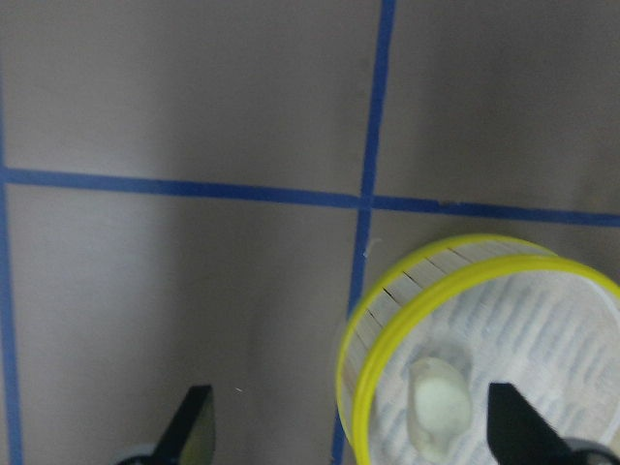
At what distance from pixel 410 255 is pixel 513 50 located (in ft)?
0.52

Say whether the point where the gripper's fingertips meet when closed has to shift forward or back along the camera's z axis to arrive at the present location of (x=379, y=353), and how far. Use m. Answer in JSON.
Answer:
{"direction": "forward", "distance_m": 0.115}

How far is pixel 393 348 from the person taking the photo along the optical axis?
0.27 meters

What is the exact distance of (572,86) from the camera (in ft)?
1.05

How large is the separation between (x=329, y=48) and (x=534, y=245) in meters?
0.20

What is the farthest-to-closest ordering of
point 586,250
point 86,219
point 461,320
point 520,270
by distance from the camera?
point 586,250
point 461,320
point 86,219
point 520,270

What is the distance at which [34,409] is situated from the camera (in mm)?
321

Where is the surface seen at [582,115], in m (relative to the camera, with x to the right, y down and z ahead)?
(0.197, -0.085, 0.327)

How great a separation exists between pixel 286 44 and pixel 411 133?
10.3 cm

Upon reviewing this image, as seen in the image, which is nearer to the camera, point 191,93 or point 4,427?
point 191,93

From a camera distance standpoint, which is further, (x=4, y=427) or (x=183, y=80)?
(x=4, y=427)

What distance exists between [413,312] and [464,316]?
0.219ft

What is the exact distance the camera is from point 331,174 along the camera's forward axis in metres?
0.31

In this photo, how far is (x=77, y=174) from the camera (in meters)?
0.29

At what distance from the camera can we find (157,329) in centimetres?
32.0

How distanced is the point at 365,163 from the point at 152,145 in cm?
14.3

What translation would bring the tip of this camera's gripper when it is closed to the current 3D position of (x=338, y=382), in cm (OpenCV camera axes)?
(0.6, 5.3, 17.0)

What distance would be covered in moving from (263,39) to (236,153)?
7.5cm

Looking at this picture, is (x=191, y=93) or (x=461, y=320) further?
(x=461, y=320)

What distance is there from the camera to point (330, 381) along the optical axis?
1.134 feet

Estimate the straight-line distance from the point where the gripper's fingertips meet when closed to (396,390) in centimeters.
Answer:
17.1

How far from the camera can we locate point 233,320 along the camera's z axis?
32.6 centimetres

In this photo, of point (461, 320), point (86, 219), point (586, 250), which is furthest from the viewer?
point (586, 250)

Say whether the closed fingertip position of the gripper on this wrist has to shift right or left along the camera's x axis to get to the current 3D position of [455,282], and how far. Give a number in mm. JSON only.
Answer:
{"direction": "right", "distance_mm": 74}

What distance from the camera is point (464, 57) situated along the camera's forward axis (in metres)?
0.31

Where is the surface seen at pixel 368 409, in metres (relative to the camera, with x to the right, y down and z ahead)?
(0.034, 0.112, 0.283)

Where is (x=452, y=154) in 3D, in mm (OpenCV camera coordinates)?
(99, -55, 321)
